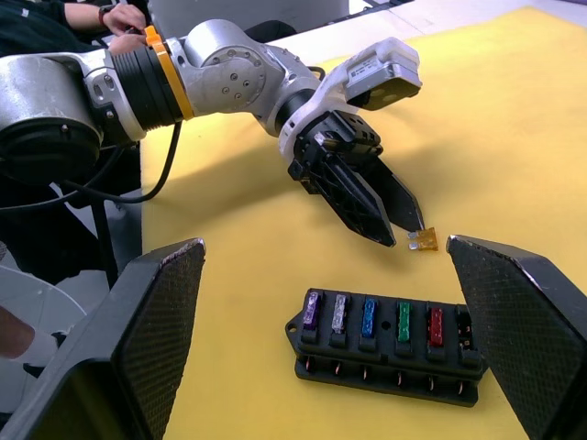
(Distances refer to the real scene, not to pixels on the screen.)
How long would a straight line from the point at (549, 343) to the point at (238, 84) be? Use a full sentence.
distance from the point at (549, 343) to the point at (238, 84) is roughly 0.251 m

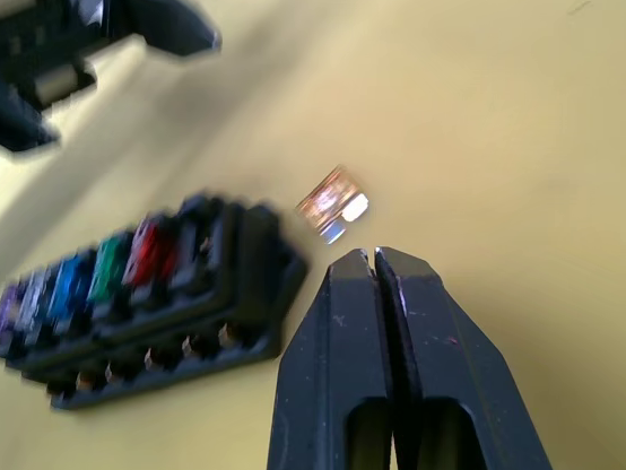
How long would a straight line from the point at (130, 281) to the point at (34, 353) be? Use a full sentence.
distance from the point at (130, 281) to the point at (34, 353) is roughly 0.055 m

